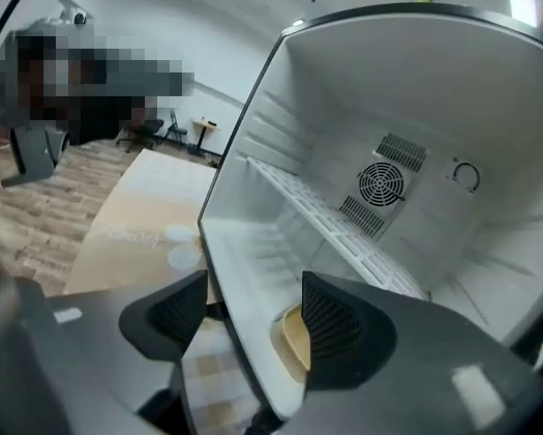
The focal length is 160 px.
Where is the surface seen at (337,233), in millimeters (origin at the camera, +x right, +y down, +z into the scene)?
(74, 19, 171)

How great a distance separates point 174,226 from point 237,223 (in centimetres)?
15.8

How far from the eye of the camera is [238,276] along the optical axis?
10.59 inches

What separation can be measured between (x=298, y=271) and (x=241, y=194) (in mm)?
216

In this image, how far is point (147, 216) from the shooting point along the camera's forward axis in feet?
1.010

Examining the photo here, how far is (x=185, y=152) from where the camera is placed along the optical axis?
2.651 meters

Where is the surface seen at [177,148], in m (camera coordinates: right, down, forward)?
(-1.878, -1.360, 2.594)

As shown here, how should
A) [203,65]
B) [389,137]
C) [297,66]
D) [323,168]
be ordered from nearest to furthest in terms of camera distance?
[297,66], [389,137], [323,168], [203,65]

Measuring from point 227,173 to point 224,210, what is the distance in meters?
0.094

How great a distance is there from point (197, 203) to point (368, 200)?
1.520 ft

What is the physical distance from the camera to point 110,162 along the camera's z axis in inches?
51.08

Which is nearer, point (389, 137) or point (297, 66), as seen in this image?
point (297, 66)

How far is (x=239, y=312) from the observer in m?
0.216

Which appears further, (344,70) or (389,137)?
(389,137)

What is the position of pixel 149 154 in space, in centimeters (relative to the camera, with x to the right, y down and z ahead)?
(-54.0, -26.9, 53.4)

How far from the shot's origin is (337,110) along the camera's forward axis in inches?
12.07

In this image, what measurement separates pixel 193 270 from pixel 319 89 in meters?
0.450

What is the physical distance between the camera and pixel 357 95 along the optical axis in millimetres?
235

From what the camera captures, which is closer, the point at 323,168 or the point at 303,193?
the point at 303,193

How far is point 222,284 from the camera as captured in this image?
9.47 inches

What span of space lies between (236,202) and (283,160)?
0.474ft

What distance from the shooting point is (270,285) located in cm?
28.9

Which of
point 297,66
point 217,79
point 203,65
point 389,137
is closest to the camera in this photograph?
point 297,66
